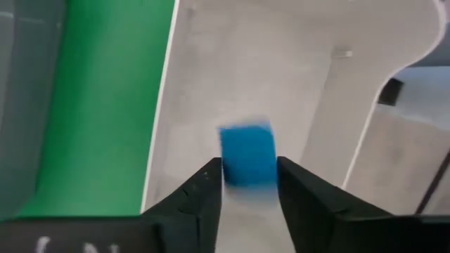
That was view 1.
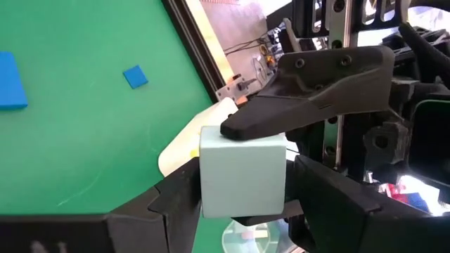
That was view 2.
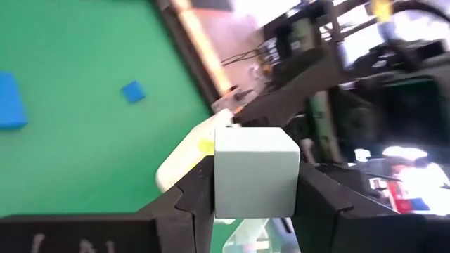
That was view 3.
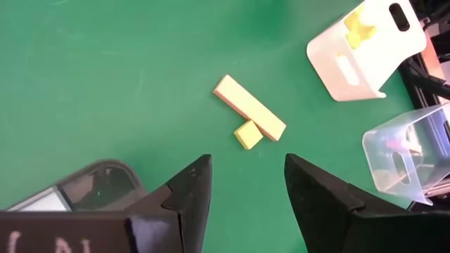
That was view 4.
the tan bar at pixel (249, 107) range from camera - 32.6 centimeters
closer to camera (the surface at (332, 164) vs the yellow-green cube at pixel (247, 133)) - the yellow-green cube at pixel (247, 133)
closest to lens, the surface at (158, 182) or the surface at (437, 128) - the surface at (158, 182)
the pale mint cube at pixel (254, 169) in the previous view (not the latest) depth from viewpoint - 8.3 centimeters
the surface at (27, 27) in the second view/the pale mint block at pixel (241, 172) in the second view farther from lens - the surface at (27, 27) in the second view
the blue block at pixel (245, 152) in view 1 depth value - 9.6 centimeters
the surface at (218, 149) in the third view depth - 8.3 centimeters
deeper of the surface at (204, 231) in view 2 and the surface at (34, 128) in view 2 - the surface at (204, 231) in view 2
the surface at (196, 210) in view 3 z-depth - 6.4 centimeters
